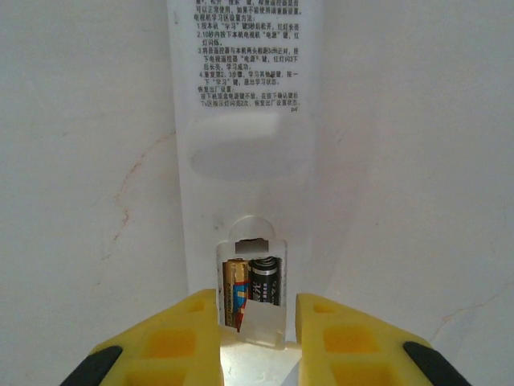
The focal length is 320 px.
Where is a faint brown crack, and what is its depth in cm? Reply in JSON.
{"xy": [448, 318], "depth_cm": 15.5}
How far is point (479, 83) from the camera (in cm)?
12.9
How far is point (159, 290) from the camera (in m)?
0.130
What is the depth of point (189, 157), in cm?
10.4
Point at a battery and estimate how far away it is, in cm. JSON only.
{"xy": [265, 269], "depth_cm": 11.5}
